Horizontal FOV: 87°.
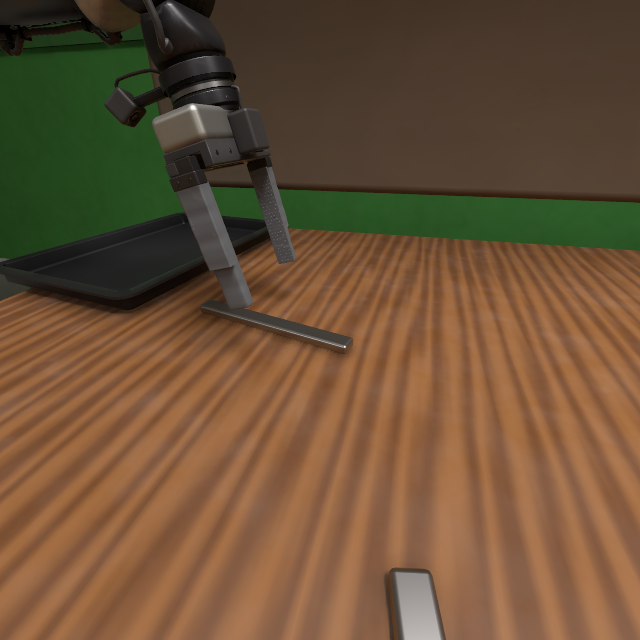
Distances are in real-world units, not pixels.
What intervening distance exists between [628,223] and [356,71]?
5.387 ft

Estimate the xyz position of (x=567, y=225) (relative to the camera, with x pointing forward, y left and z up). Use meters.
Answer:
(1.643, -1.204, 0.460)

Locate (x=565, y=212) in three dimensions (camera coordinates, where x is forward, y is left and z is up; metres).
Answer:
(1.620, -1.177, 0.515)

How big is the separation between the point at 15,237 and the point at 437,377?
11.239 ft

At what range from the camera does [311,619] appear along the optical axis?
174mm

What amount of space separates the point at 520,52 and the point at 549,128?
14.2 centimetres

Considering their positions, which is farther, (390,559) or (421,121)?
(421,121)

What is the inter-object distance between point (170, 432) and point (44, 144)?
277.1 centimetres

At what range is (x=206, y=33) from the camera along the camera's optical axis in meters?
0.288

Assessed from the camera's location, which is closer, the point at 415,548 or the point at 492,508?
the point at 415,548

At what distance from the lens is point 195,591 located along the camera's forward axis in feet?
0.605

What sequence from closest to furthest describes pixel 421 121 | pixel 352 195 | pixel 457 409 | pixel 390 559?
pixel 390 559
pixel 457 409
pixel 421 121
pixel 352 195

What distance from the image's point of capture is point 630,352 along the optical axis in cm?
37.9

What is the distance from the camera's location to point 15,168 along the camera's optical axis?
2304 mm

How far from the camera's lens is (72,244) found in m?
0.645

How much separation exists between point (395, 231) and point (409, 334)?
5.135 ft

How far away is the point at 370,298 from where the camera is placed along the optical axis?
1.650 ft

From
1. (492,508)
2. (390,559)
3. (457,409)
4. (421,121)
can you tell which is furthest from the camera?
(421,121)

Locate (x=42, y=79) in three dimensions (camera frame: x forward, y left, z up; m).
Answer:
(1.959, 1.609, 1.394)

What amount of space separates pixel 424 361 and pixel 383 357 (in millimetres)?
44

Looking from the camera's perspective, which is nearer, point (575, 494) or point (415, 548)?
point (415, 548)

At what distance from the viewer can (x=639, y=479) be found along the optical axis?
9.54 inches

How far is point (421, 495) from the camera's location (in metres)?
0.232
